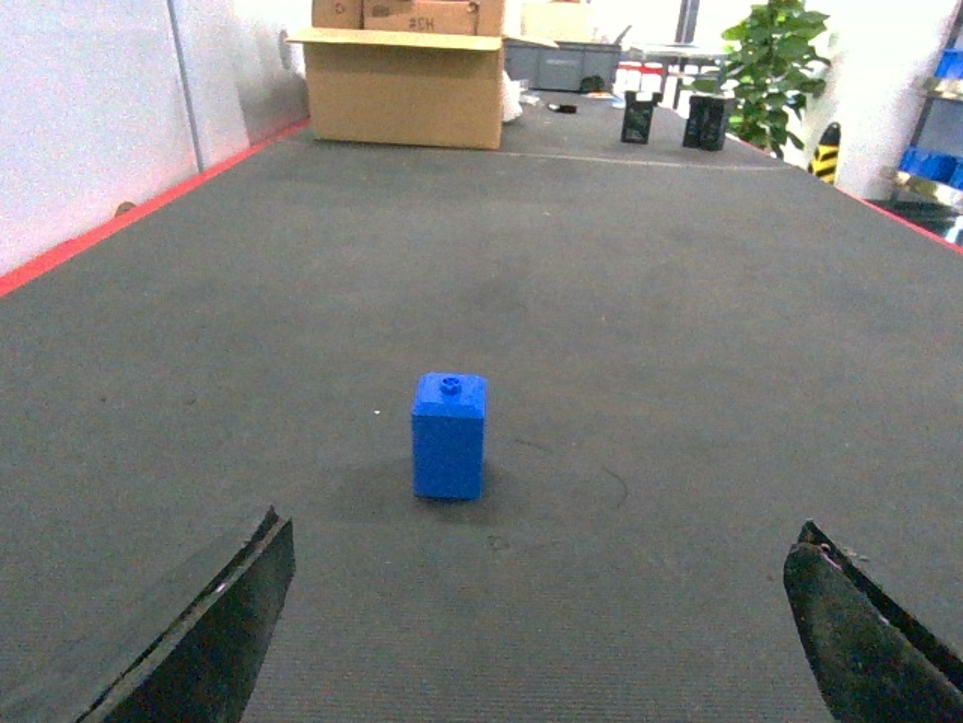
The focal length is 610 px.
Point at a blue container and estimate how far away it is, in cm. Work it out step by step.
Position in the image: (449, 399)
Endpoints: (445, 497), (450, 374)
Size in the image = √((450 - 445)² + (497 - 374)²) = 123 px
Physical size ≈ 8.1 cm
Depth = focal length × physical size / size in the image = 610 × 8.1 / 123 = 40.2 cm
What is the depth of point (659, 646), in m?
0.314
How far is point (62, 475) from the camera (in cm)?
40.3
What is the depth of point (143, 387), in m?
0.497
